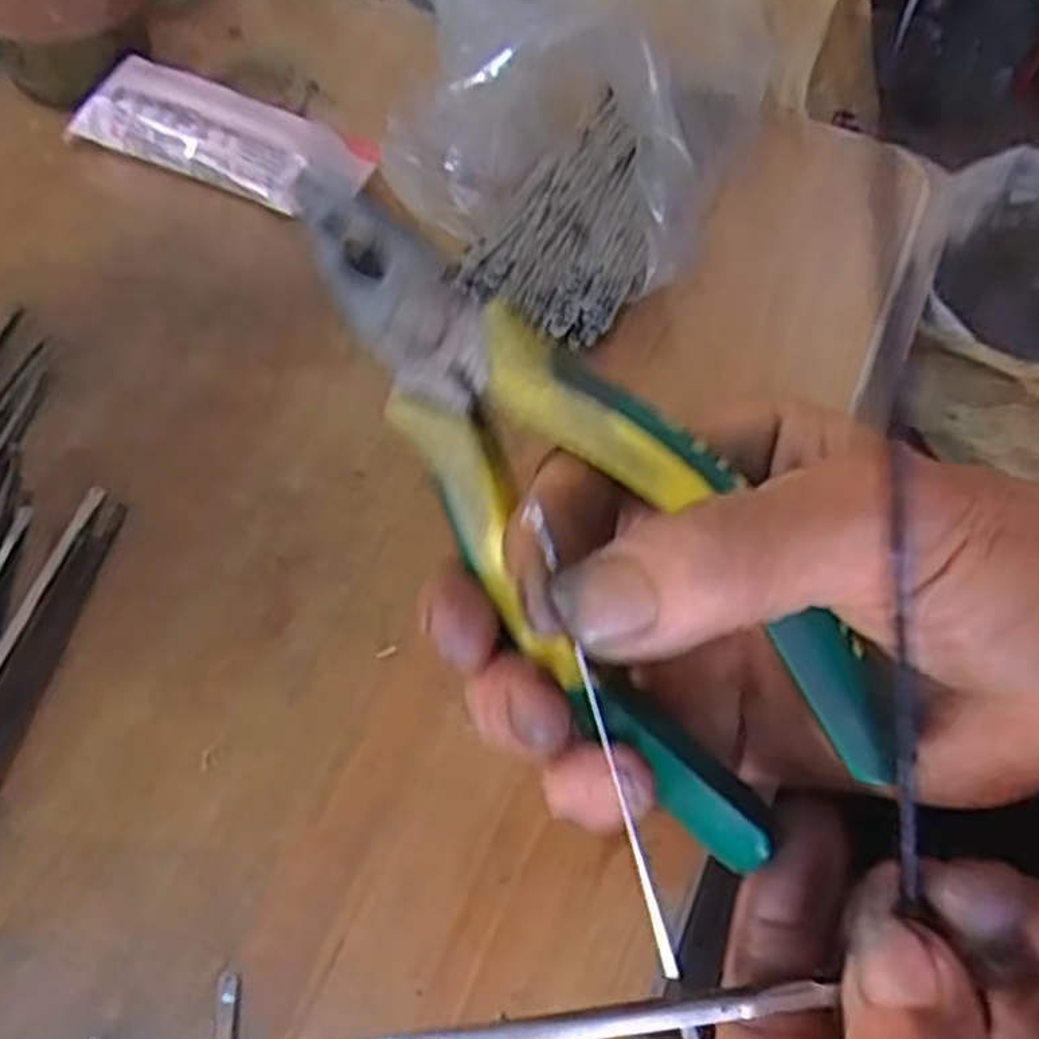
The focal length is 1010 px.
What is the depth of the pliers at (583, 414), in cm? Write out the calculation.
Edge pixels: (300, 179), (774, 844)
Physical size across the line of sight ≈ 15.6 cm
Size in pixels = √((774 − 300)² + (844 − 179)²) = 817 px
Distance = focal length × physical size ÷ size in pixels = 1010 × 15.6 ÷ 817 = 19.3 cm
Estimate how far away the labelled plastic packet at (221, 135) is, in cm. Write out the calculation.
Edge pixels: (94, 92), (358, 189)
Physical size across the line of sight ≈ 12.1 cm
Size in pixels = √((358 − 94)² + (189 − 92)²) = 281 px
Distance = focal length × physical size ÷ size in pixels = 1010 × 12.1 ÷ 281 = 43.5 cm
